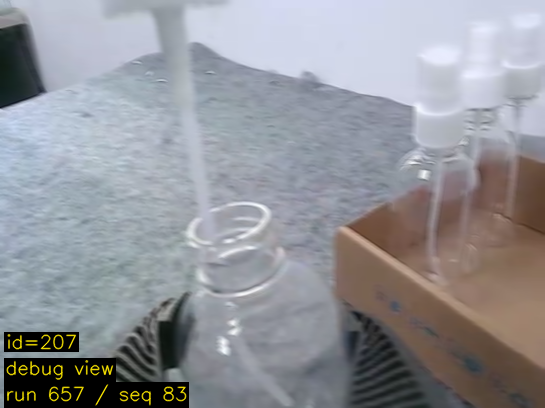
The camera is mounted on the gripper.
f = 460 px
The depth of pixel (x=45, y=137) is 51.0 cm.
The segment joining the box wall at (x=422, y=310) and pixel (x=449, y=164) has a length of 7.6 cm.
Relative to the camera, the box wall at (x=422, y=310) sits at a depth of 22.7 cm.
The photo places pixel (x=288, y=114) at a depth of 52.9 cm.
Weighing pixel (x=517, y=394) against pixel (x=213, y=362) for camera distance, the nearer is pixel (x=213, y=362).
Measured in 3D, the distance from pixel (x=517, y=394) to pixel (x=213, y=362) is 15.7 cm.
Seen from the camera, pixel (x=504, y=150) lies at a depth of 28.1 cm.
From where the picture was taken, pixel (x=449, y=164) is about 23.4 cm away.
